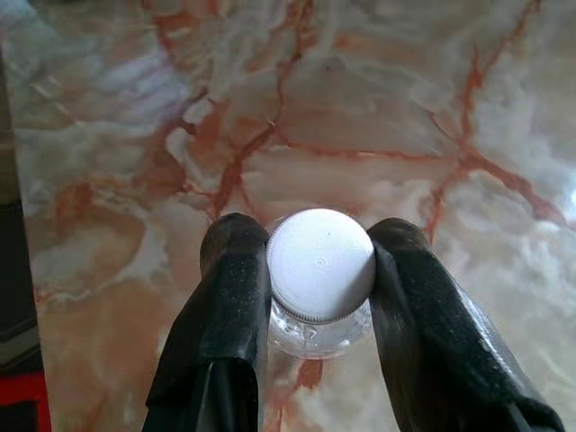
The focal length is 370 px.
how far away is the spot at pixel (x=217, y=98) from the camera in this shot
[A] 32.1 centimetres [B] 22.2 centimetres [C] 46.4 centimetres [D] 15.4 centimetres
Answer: A
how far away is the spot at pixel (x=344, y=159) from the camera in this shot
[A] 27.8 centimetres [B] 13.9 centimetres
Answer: A
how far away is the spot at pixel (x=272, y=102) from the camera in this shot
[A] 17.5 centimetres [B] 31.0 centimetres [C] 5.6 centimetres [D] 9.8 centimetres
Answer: B
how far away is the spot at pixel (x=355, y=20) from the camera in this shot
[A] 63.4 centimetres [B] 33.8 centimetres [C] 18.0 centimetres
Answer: B
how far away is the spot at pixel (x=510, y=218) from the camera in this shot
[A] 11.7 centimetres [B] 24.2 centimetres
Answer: B
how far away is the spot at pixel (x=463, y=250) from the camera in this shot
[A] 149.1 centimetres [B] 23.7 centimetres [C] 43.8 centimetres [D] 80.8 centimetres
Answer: B
